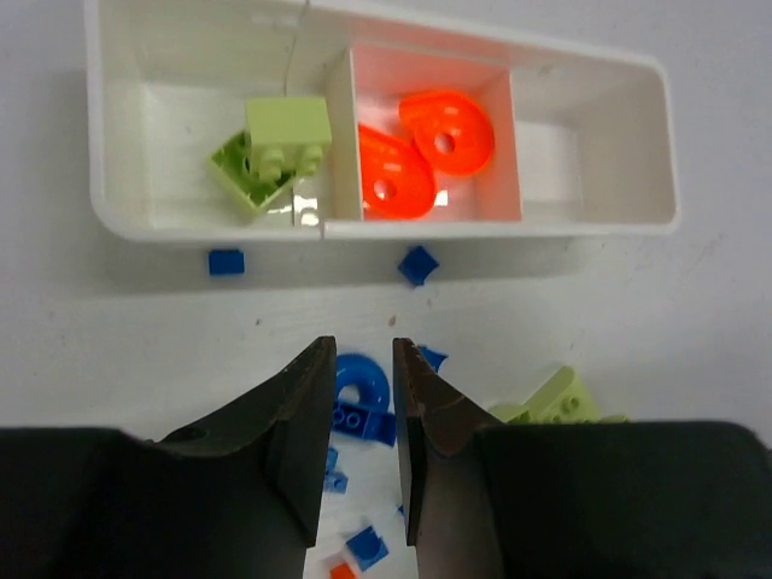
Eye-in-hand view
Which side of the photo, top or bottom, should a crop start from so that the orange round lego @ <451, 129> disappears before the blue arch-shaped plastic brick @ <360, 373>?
top
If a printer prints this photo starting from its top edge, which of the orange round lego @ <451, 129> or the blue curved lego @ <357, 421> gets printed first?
the orange round lego
